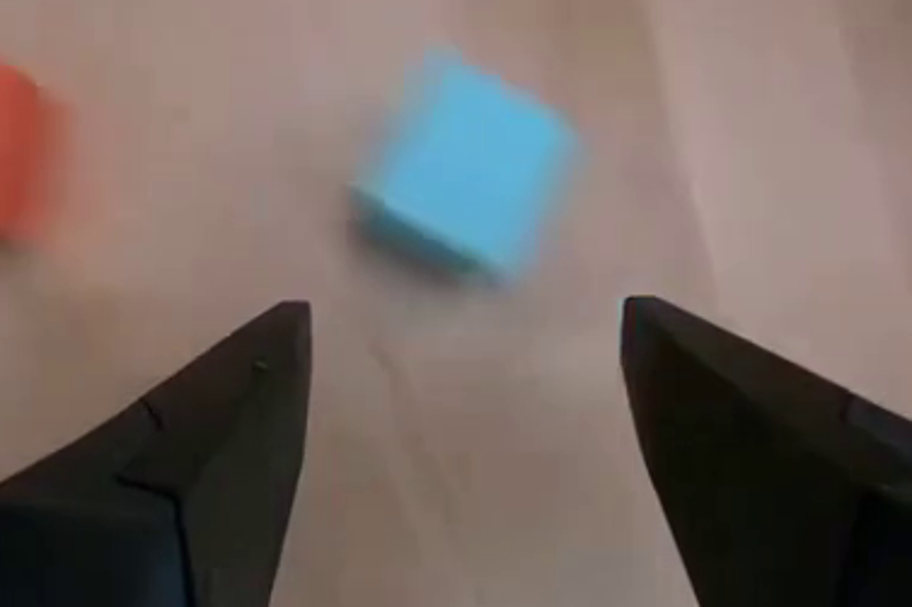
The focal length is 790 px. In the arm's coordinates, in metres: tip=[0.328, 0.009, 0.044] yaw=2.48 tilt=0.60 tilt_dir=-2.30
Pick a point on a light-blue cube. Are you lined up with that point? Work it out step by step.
Light-blue cube: at (463, 180)
Spot straight below the gripper: (430, 346)
Offset right in the picture ≈ 0.003 m
Offset up in the picture ≈ 0.027 m
Picture right, in the arm's axes = (cos(yaw), sin(yaw)) = (cos(2.48), sin(2.48)) = (-0.789, 0.614)
Picture up, in the arm's axes = (-sin(yaw), cos(yaw)) = (-0.614, -0.789)
Move = offset right × picture right + offset up × picture up = 0.003 × (-0.789, 0.614) + 0.027 × (-0.614, -0.789) = (-0.019, -0.019) m
New position = tip + move = (0.328, 0.009) + (-0.019, -0.019) = (0.309, -0.010) m
Length of the move = √((-0.019)² + (-0.019)²) = 0.027 m
Lined up (within 0.02 m)? 0.027 ≥ 0.02, so no
